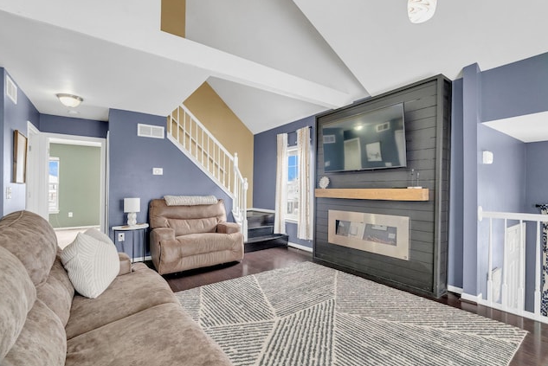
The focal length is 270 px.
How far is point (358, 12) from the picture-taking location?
113 inches

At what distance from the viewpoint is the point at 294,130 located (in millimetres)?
5345

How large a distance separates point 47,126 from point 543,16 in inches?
253

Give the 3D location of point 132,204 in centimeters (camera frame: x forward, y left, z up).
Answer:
(391, 207, -32)

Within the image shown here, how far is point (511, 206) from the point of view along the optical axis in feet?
11.8

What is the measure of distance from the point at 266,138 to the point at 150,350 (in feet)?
17.7

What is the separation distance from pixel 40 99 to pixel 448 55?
5.16 m

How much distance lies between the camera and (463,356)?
1841mm

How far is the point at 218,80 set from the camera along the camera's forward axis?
19.2 ft

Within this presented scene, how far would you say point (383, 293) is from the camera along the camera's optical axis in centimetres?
295

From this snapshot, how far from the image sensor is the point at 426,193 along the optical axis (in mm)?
2956

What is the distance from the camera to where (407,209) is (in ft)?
10.5

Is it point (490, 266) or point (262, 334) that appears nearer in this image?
point (262, 334)

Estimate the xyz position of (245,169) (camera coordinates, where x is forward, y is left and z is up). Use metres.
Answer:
(6.61, 0.71, 0.34)

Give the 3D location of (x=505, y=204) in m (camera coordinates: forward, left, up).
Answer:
(3.43, -2.97, -0.28)

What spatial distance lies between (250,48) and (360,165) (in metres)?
2.69

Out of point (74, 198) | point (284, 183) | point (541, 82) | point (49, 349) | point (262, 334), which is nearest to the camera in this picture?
point (49, 349)

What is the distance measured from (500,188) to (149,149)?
16.6ft

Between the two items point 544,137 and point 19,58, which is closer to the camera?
point 19,58

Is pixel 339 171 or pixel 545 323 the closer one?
pixel 545 323

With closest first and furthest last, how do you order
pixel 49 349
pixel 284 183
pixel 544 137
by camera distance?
1. pixel 49 349
2. pixel 544 137
3. pixel 284 183

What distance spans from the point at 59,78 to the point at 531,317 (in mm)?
5372

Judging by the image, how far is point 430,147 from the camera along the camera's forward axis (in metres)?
3.03
